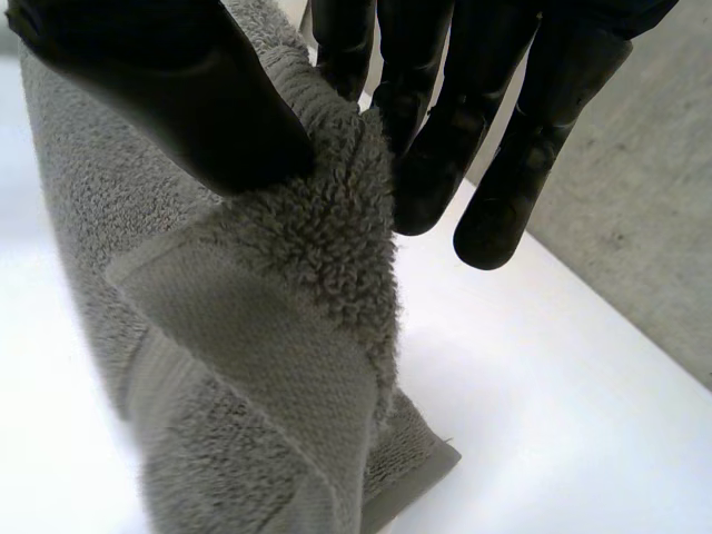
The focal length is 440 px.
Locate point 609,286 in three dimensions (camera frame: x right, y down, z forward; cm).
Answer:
(35.2, 3.2, 59.7)

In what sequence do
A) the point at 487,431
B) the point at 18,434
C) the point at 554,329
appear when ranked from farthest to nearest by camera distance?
1. the point at 554,329
2. the point at 487,431
3. the point at 18,434

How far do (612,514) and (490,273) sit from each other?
26.6 centimetres

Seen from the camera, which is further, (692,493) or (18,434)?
(692,493)

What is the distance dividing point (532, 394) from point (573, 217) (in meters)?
0.32

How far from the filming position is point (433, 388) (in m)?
0.36

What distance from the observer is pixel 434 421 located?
0.34m

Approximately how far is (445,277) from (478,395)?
0.490 feet

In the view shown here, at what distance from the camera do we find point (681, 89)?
508 millimetres

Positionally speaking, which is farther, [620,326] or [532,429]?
[620,326]

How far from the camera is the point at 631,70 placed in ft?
1.77

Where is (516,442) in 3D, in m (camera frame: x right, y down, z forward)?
(0.137, 0.149, 0.363)

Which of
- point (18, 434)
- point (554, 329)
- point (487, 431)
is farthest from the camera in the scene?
point (554, 329)

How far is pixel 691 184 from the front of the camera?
515mm

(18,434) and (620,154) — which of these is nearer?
(18,434)

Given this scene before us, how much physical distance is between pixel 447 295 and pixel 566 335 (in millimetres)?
155

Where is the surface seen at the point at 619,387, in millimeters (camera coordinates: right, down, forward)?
(287, 134, 467)

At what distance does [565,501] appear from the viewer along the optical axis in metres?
0.34

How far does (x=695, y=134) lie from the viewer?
505 millimetres

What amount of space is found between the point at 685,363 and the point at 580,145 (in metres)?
0.31

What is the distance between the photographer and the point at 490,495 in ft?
1.05

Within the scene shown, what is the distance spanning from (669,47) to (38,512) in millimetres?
707

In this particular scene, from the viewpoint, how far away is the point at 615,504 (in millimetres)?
356
